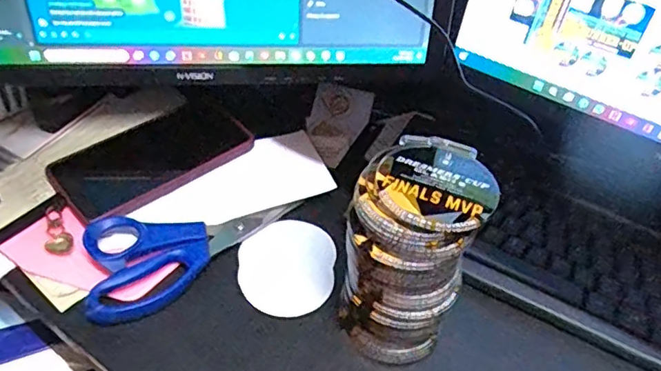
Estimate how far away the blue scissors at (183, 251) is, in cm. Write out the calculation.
Opposite edges: (84, 229), (287, 212)
True span parallel to the image plane ≈ 16.2 cm
Span in the image = √((287 - 84)² + (229 - 212)²) = 204 px
Focal length ≈ 550 px
Distance from the camera = focal length · true span / span in the image = 550 · 16.2 / 204 = 43.7 cm
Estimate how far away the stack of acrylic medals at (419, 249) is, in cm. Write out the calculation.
Opposite edges: (456, 142), (364, 356)
True span parallel to the image plane ≈ 16.2 cm
Span in the image = √((456 - 364)² + (356 - 142)²) = 233 px
Distance from the camera = focal length · true span / span in the image = 550 · 16.2 / 233 = 38.2 cm
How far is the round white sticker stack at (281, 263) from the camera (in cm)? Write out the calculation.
Opposite edges: (237, 258), (336, 258)
True span parallel to the image plane ≈ 8.1 cm
Span in the image = 336 - 237 = 99 px
Distance from the camera = focal length · true span / span in the image = 550 · 8.1 / 99 = 45.0 cm
